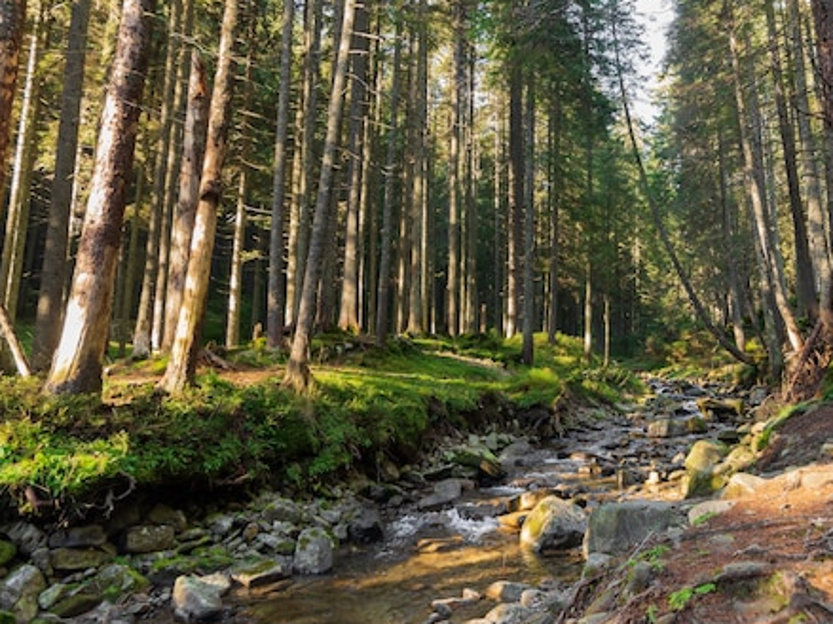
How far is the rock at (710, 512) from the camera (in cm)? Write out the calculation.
Endpoints: (687, 520), (733, 501)
Actual size ≈ 40.6 cm
Size in pixels = √((733 - 687)² + (520 - 501)²) = 50 px
Focal length ≈ 610 px
Distance from the camera = focal length · actual size / size in pixels = 610 · 40.6 / 50 = 495.3 cm
